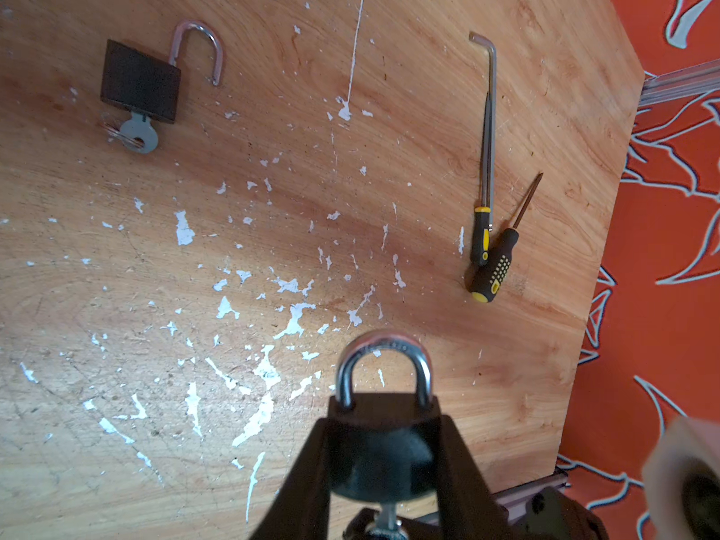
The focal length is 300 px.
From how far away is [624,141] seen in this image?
50.8 cm

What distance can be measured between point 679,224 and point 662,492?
65.0 cm

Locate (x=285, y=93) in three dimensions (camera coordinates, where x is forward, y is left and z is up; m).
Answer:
(0.214, 0.052, 0.116)

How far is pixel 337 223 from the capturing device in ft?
0.814

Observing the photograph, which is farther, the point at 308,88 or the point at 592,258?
the point at 592,258

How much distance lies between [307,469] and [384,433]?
0.84 inches

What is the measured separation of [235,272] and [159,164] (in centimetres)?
7.5

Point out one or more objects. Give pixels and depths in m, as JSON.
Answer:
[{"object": "closed silver shackle", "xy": [381, 343], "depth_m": 0.084}, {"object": "long hex key", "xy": [492, 116], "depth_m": 0.317}, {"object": "black padlock", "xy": [380, 405], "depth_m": 0.090}]

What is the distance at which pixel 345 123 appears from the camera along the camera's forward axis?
0.785ft

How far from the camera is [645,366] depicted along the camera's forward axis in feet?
1.660

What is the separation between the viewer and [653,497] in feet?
0.292

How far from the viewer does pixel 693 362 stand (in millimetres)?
458

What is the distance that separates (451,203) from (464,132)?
0.070 metres

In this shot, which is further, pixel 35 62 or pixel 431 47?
pixel 431 47

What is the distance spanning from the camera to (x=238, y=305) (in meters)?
0.219

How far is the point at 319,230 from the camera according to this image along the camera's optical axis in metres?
0.241

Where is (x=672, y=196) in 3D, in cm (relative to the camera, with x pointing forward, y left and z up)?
(51.4, -57.6, 12.7)

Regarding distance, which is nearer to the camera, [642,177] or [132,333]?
[132,333]
